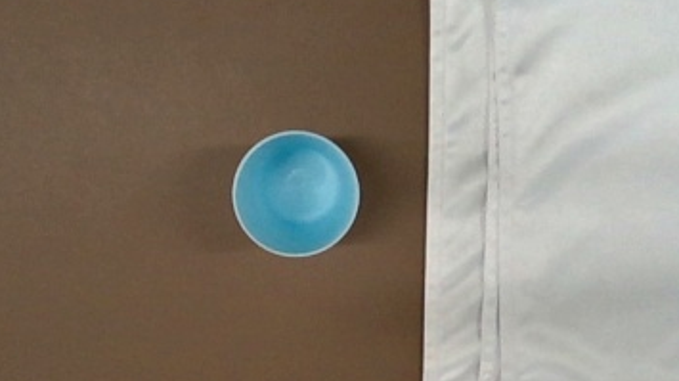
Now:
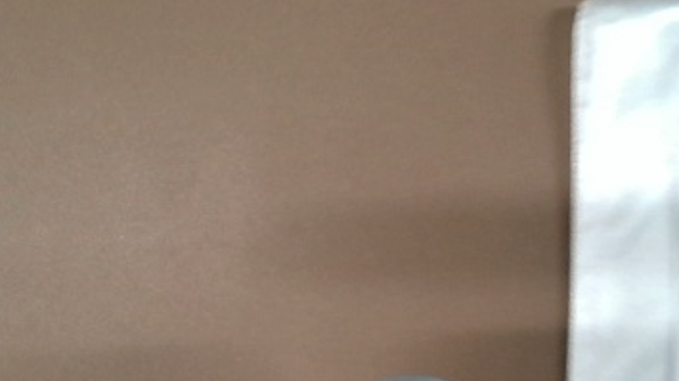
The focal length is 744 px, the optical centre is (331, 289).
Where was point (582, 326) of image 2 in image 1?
[433, 91]
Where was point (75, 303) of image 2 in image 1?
[146, 87]
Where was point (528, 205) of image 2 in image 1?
[401, 22]
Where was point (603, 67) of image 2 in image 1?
out of view
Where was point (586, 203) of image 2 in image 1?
[433, 20]
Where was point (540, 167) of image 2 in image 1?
out of view
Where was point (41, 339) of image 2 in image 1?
[128, 109]
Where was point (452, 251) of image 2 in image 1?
[359, 50]
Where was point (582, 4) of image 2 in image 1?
out of view
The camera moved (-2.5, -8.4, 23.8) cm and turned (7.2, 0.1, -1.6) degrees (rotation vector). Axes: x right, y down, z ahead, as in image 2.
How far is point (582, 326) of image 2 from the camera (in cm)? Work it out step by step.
In image 1: (433, 91)
Lens distortion: small
Without the rotation = (433, 91) rotated by (-7.2, -0.1, 1.6) degrees = (433, 191)
Parallax in x = 433 − 582 = -149 px
Pixels from centre = 433 − 331 = 102 px
Depth = (focal length × move right − pixels from centre × move ahead) / parallax = (744 × (-2.5) − 102 × 23.8) / (-149) = (-1860 − 2427.6) / (-149) = -4287.6 / (-149) = 28.8 cm
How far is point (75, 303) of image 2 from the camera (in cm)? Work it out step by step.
In image 1: (146, 87)
Lens distortion: small
Without the rotation = (146, 87) rotated by (-7.2, -0.1, 1.6) degrees = (154, 180)
Parallax in y = 180 − 303 = -123 px
Pixels from centre = 180 − 289 = -109 px
Depth = (focal length × move down − pixels from centre × move ahead) / parallax = (744 × (-8.4) − (-109) × 23.8) / (-123) = (-6249.6 − (-2594.2)) / (-123) = -3655.4 / (-123) = 29.7 cm
